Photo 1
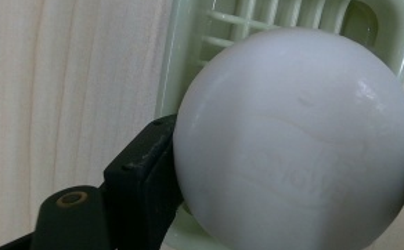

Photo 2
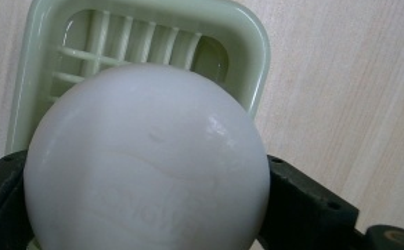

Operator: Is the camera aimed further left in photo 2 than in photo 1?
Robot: no
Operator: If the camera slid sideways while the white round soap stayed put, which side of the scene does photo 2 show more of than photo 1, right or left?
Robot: right
